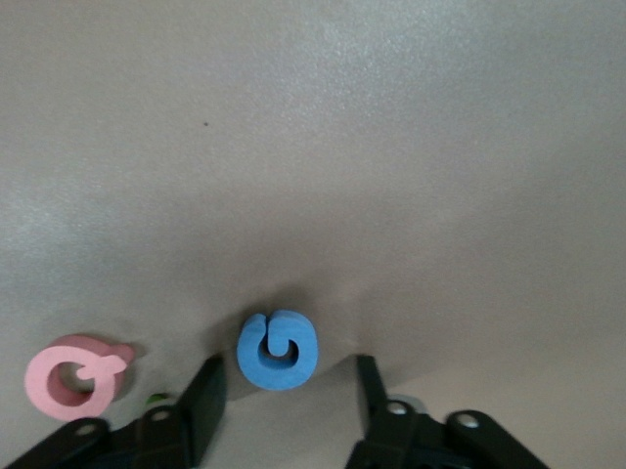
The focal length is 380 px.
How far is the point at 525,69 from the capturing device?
137 mm

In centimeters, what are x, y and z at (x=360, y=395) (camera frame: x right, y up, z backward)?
(1.7, -6.0, -14.3)

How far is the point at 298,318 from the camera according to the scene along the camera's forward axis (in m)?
0.14

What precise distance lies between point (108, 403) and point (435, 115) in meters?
0.17

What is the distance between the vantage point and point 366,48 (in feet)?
0.43

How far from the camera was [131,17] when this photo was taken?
0.12 m

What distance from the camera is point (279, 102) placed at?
133mm

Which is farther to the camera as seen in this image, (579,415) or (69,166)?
(579,415)

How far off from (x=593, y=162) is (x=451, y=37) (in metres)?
0.07

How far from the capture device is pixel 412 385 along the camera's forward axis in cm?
16.1

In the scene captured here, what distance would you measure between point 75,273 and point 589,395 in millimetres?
223

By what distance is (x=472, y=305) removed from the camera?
155 millimetres

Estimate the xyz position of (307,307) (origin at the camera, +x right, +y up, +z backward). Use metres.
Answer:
(-0.003, -0.028, -0.150)

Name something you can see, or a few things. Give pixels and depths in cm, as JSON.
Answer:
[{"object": "pink letter", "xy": [77, 375], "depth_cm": 14.8}, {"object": "blue letter", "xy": [279, 350], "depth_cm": 14.4}]

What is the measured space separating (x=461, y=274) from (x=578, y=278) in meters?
0.05

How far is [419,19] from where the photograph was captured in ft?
0.43

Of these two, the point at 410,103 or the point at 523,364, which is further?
the point at 523,364

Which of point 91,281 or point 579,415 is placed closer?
point 91,281
